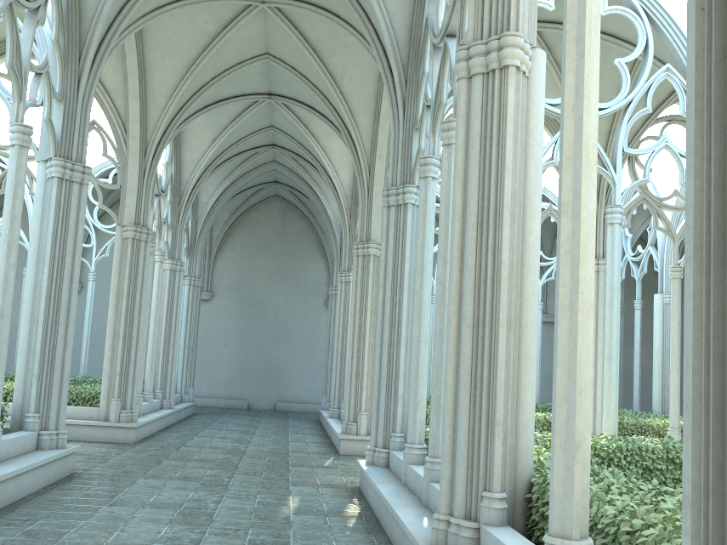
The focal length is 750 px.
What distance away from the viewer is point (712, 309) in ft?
6.90

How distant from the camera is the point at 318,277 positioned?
27.5 meters

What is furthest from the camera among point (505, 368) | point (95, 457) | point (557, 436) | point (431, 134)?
point (95, 457)

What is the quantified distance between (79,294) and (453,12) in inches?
864

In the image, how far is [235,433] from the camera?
1703cm

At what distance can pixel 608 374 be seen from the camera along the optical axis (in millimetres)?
10355

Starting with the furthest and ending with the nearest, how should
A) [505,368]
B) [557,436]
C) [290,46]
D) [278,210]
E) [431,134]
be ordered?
[278,210]
[290,46]
[431,134]
[505,368]
[557,436]

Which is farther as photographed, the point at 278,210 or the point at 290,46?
the point at 278,210

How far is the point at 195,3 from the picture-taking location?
11802 mm

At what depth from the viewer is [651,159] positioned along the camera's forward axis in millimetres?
10747

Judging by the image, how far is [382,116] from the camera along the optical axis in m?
14.5

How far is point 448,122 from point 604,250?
8.86 metres

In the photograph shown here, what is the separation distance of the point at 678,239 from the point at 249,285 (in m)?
15.7

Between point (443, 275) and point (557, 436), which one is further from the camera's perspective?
point (443, 275)

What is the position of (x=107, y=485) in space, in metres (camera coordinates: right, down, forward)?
(-3.13, 2.60, 9.11)

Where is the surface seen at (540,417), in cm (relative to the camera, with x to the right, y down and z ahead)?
(355, 292, 1517)

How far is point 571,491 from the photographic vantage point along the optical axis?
375 cm

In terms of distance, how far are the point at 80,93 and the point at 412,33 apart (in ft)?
14.8

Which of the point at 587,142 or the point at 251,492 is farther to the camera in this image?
the point at 251,492

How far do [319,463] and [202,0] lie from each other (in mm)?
7699

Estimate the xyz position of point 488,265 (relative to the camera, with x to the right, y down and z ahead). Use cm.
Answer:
(89, -5, 538)

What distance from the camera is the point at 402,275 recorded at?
392 inches

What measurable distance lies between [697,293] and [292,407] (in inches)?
993
